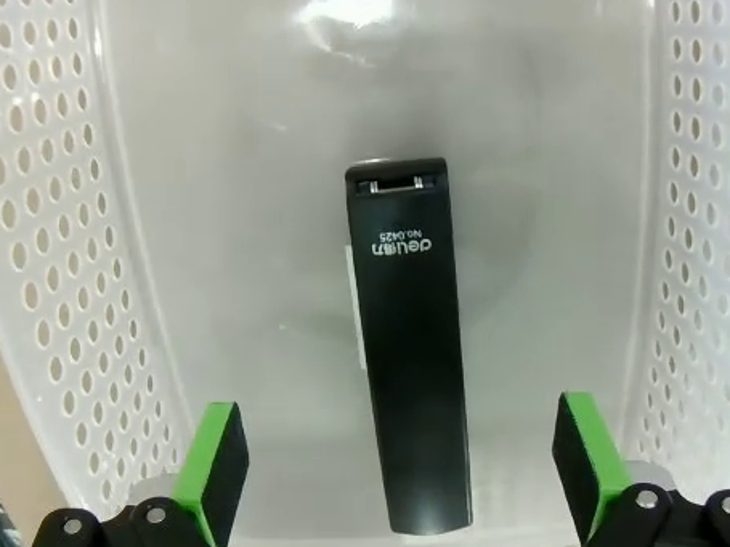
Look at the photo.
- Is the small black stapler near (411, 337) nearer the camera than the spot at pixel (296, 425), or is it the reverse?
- The small black stapler near (411, 337)
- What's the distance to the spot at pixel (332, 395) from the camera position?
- 0.224 m
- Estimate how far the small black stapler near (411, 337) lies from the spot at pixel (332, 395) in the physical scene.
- 0.073 m
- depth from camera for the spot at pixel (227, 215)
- 0.197 m
